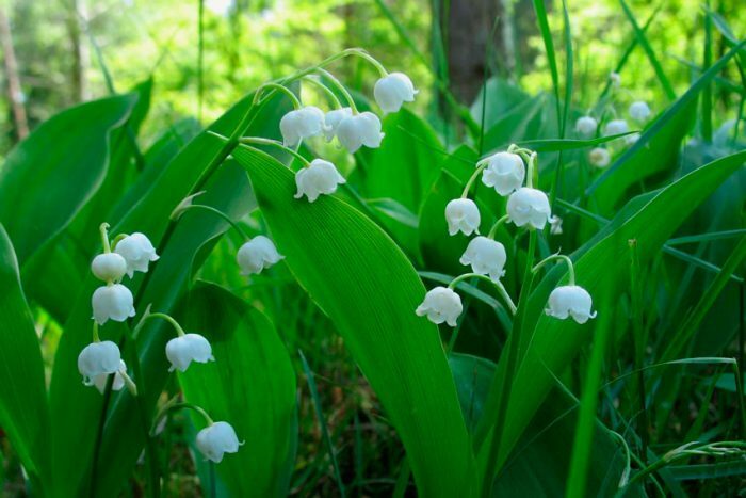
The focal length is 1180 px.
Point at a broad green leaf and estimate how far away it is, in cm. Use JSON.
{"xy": [596, 280], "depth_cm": 22.1}
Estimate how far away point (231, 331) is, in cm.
24.4
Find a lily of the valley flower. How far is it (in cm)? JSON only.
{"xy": [318, 179], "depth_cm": 21.7}
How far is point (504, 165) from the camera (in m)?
0.205
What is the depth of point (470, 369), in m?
0.245
